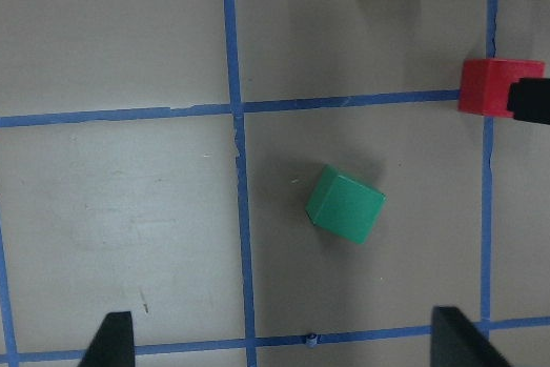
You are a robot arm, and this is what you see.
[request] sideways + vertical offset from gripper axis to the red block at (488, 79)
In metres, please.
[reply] You'd move 0.193 metres right and 0.084 metres up.
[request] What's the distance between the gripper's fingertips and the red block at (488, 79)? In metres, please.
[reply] The gap is 0.335 metres.
